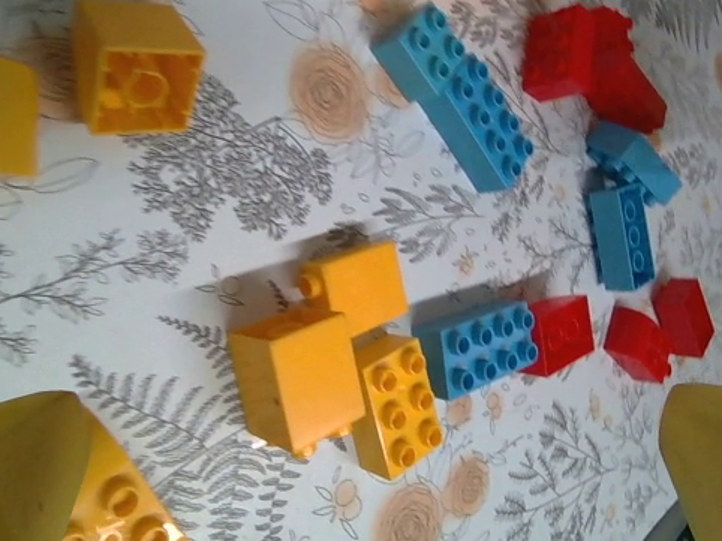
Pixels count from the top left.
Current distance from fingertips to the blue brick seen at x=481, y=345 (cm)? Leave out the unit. 17.9
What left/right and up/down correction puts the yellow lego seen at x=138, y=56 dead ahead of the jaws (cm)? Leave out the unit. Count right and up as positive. [-7.1, 3.4]
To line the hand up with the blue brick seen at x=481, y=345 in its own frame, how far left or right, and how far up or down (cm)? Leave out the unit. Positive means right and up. [5.0, -10.2]
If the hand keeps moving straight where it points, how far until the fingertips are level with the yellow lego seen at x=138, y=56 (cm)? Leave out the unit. 10.8
